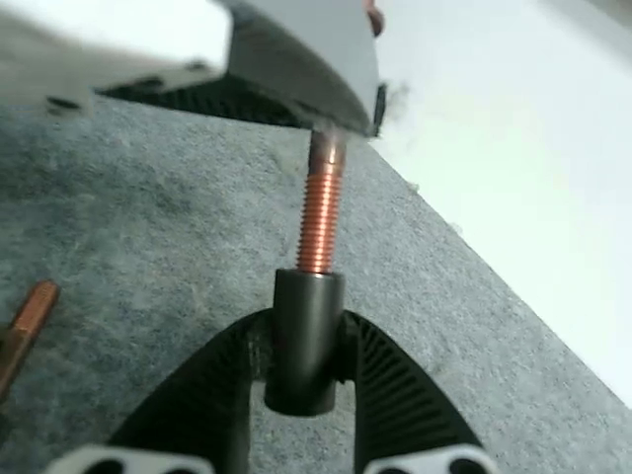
Of the sleeve @ [307, 296] and the point at [429, 150], the camera is farther from the point at [429, 150].
Seen from the camera, the point at [49, 319] lies at a depth of 6.9in.
The range from the camera to the point at [401, 439] is 3.2in.
Looking at the point at [458, 39] and the point at [406, 281], what sits nearer the lens is the point at [406, 281].
The distance from the camera to the point at [420, 265] is 14.5in.
